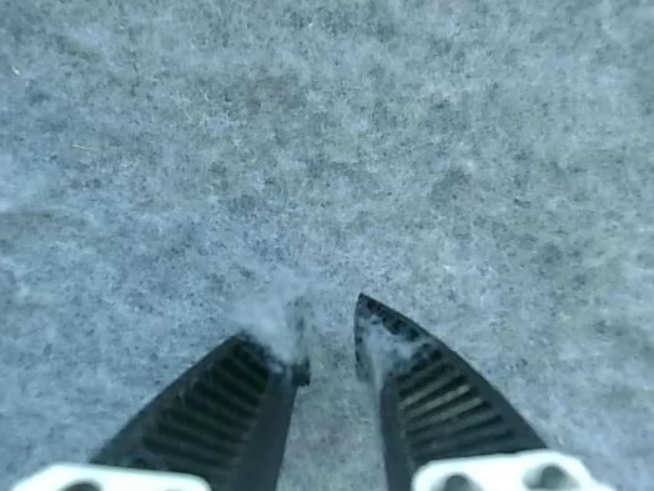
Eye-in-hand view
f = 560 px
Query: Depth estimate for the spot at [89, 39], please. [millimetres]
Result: 135 mm
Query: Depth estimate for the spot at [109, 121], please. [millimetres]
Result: 135 mm
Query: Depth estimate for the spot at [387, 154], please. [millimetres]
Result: 133 mm
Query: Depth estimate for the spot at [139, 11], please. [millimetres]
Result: 135 mm
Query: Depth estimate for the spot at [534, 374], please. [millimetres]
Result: 131 mm
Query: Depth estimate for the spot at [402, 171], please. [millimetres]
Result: 133 mm
